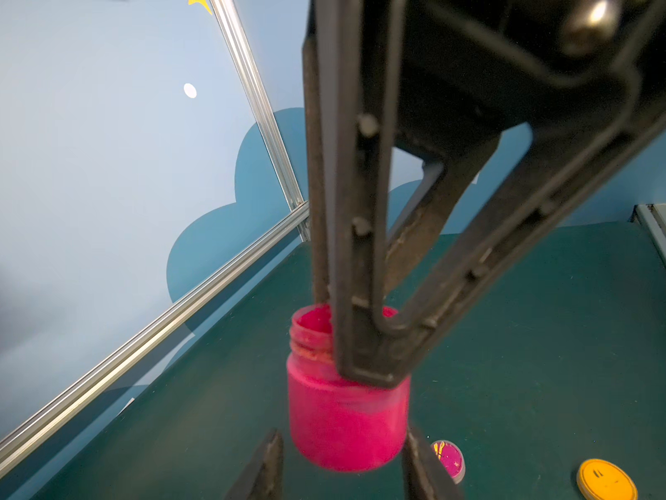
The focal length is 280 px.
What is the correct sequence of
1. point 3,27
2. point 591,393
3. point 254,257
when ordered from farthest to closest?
point 254,257
point 3,27
point 591,393

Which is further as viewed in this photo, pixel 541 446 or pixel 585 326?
pixel 585 326

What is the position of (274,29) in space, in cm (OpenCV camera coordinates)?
(-11.7, -41.3, 60.5)

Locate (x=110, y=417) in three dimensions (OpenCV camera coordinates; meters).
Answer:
(-0.359, 0.252, 0.441)

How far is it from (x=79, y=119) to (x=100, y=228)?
14.9 centimetres

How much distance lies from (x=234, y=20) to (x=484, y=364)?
2.448 feet

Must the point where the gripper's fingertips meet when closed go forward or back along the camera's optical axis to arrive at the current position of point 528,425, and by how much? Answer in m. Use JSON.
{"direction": "forward", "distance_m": 0.161}

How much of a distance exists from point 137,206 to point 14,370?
0.878 ft

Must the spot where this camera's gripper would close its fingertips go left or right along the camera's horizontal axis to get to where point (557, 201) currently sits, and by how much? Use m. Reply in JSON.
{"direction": "right", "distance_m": 0.046}

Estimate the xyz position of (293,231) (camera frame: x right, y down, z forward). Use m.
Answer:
(-0.105, -0.042, 0.762)

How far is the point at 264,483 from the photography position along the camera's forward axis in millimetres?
68

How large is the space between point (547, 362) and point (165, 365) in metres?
0.590

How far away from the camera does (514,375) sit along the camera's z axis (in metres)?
0.296

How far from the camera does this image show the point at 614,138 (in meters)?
0.055

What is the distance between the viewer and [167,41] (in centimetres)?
53.8

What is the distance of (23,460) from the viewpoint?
0.339 m

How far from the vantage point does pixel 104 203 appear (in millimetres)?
460

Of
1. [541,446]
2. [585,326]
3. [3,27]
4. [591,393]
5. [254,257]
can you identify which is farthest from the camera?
[254,257]

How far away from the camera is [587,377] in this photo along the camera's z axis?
27.2cm

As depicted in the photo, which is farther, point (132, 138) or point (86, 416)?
point (132, 138)

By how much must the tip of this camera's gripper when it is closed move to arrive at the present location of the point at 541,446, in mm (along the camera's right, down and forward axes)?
(186, 107, 144)

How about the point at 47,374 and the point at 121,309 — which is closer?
the point at 47,374

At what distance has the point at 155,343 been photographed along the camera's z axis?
0.463 m

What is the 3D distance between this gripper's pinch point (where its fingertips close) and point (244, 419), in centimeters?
32.2

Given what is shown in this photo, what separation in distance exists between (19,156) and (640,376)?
2.499ft

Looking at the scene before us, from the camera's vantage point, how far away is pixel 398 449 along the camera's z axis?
71mm

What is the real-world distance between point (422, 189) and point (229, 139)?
624mm
